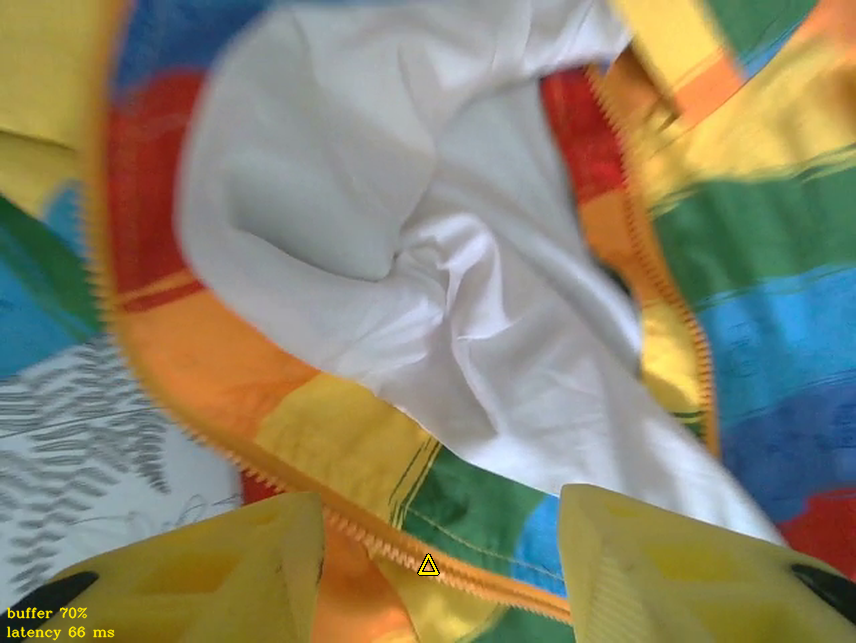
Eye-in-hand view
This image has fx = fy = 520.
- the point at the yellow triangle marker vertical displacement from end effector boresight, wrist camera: Down by 8 cm
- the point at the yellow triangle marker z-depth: 18 cm
